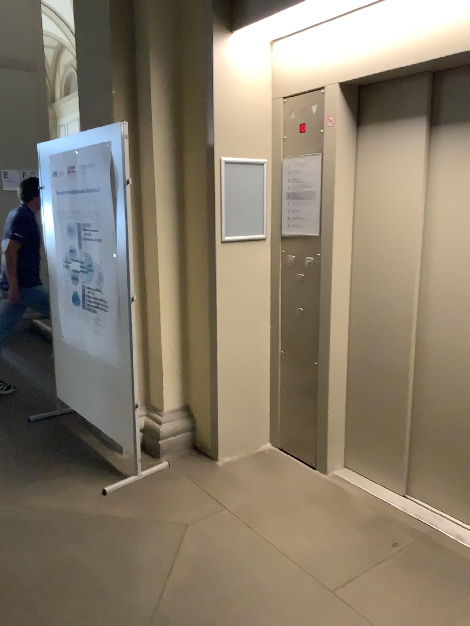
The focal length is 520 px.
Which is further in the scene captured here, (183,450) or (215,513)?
(183,450)

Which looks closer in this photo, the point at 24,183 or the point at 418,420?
the point at 418,420

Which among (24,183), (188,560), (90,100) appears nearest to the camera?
(188,560)

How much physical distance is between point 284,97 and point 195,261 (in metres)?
1.04

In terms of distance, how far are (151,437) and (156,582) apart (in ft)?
3.51

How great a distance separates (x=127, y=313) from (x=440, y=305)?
1.63 m

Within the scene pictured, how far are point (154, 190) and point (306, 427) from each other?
5.46ft

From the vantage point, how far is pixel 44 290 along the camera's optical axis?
4215 millimetres

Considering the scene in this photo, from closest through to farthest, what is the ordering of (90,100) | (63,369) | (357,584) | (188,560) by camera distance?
(357,584) → (188,560) → (90,100) → (63,369)

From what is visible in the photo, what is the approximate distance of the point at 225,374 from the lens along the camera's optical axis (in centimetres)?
309

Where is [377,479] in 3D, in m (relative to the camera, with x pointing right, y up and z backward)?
(0.78, -0.93, -2.89)

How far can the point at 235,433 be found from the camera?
322cm

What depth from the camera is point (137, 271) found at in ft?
10.6

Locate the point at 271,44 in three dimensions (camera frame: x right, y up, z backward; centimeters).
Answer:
(19, 145, -285)

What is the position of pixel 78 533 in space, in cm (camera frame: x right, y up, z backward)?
(-75, -105, -248)

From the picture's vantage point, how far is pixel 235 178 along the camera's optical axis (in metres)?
2.94

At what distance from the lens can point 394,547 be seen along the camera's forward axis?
2.36m

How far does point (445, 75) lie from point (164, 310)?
197 centimetres

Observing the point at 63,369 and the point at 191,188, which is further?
the point at 63,369

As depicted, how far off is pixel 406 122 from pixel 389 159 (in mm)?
184

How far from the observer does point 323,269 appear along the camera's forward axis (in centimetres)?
280

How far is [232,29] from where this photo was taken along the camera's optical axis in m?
2.75

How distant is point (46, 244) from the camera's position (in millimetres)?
3676
